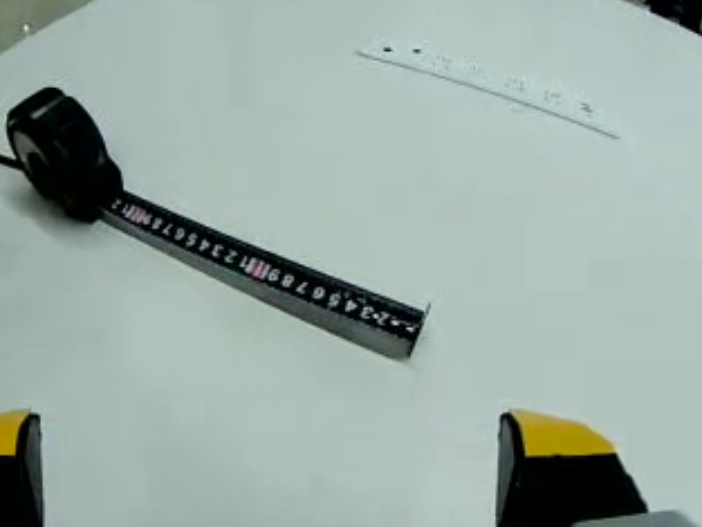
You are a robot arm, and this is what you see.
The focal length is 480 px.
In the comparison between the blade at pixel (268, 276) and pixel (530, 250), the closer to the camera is the blade at pixel (268, 276).
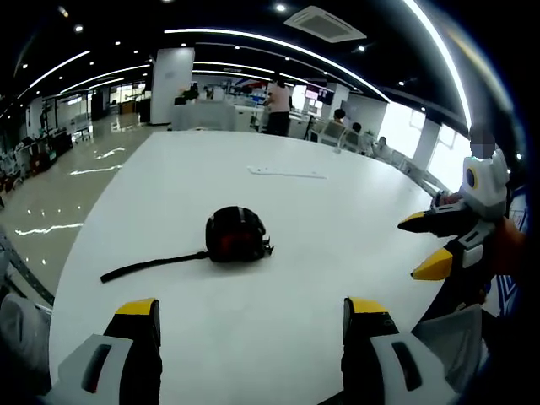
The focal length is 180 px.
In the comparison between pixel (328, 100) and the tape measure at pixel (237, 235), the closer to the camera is the tape measure at pixel (237, 235).
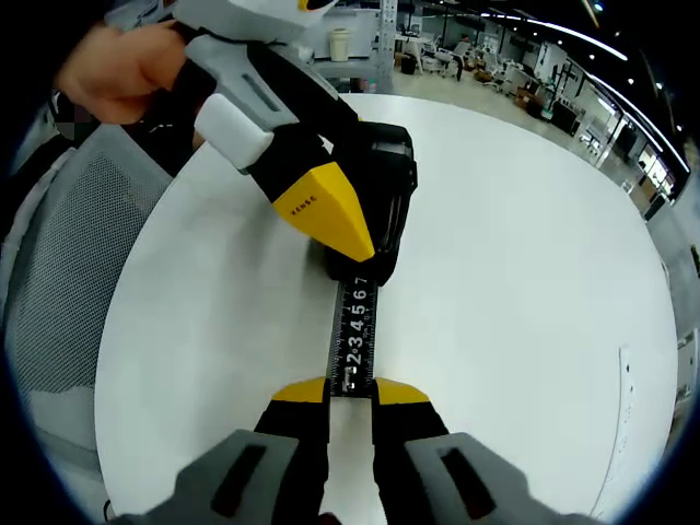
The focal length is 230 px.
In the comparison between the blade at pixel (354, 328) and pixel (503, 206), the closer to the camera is the blade at pixel (354, 328).
